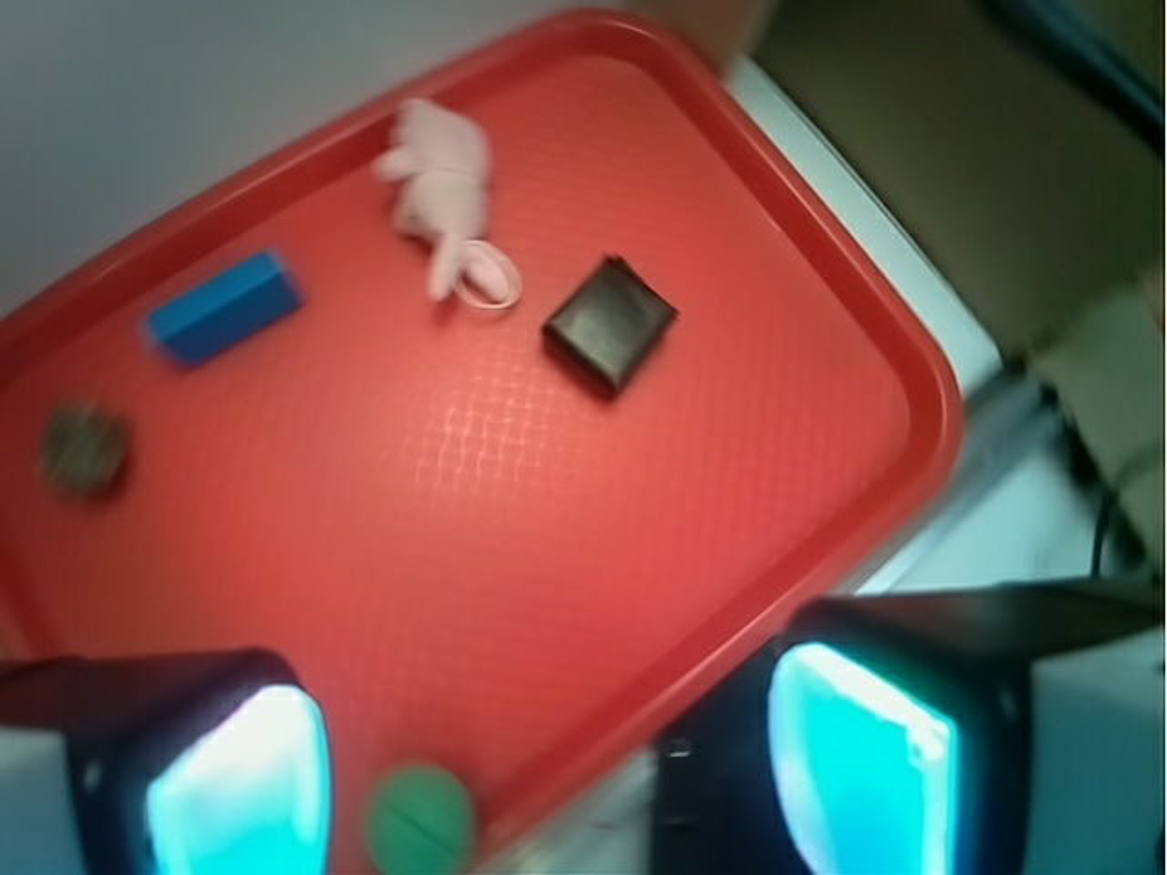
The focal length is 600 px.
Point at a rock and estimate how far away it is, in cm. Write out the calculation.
Pixel: (84, 452)
Endpoints: (43, 438), (122, 465)
Span in pixels = √((122 - 43)² + (465 - 438)²) = 83 px
Physical span ≈ 3.7 cm
Distance from the camera = focal length × physical span / span in pixels = 600 × 3.7 / 83 = 26.7 cm
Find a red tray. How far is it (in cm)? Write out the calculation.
Pixel: (877, 347)
Endpoints: (226, 180), (650, 739)
Span in pixels = √((650 - 226)² + (739 - 180)²) = 702 px
Physical span ≈ 32.9 cm
Distance from the camera = focal length × physical span / span in pixels = 600 × 32.9 / 702 = 28.1 cm
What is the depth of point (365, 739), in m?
0.262
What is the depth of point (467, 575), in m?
0.276
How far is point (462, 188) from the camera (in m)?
0.282
